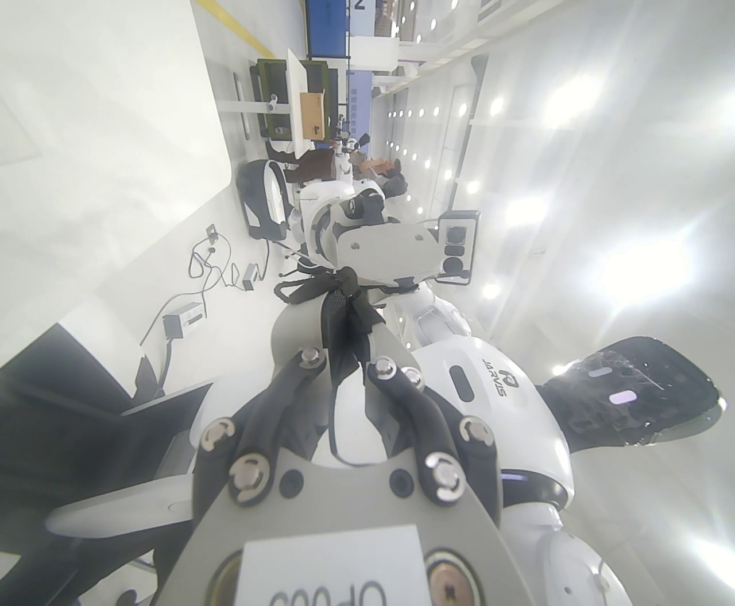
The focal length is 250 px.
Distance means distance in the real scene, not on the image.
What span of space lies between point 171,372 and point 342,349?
168.5 cm

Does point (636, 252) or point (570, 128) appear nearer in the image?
point (636, 252)

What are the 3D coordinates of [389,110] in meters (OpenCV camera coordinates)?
(0.928, -4.901, 6.579)

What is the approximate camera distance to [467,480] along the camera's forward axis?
0.061m

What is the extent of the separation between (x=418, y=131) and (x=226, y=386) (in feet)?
25.520

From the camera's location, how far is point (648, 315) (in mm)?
2917

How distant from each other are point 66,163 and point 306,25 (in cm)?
669.2

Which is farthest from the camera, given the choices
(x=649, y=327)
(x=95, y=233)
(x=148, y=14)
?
(x=649, y=327)

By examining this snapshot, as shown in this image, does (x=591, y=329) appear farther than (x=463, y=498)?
Yes

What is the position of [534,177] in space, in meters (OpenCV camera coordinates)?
(2.847, -1.955, 4.032)

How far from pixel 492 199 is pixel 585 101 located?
65.92 inches

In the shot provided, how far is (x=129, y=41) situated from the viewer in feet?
1.112

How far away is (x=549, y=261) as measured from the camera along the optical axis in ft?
12.820

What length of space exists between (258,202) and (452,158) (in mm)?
5258

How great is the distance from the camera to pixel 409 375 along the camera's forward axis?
91 millimetres

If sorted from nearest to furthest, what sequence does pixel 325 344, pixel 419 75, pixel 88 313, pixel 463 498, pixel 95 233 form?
pixel 463 498 → pixel 325 344 → pixel 95 233 → pixel 88 313 → pixel 419 75

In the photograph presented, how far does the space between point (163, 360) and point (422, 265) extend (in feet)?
5.419

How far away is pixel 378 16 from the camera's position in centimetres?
529.5

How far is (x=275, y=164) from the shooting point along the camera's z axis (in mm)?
2254

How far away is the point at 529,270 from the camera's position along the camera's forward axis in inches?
166.70

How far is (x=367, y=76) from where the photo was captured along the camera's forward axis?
5.673 metres

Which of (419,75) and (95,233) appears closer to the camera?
(95,233)

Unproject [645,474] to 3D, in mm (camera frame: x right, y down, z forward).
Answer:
(3387, 2008, 2964)
